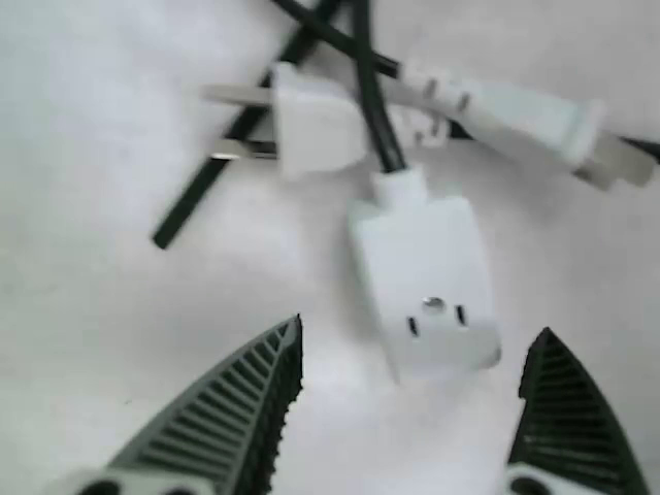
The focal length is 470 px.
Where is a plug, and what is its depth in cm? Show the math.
Pixel: (493, 119)
Edges: (514, 159), (537, 91)
Size in pixels = √((537 − 514)² + (159 − 91)²) = 72 px
Physical size ≈ 1.5 cm
Distance = focal length × physical size ÷ size in pixels = 470 × 1.5 ÷ 72 = 9.8 cm
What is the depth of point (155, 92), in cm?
10.2
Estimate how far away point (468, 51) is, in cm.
9.9
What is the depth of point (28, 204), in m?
0.115
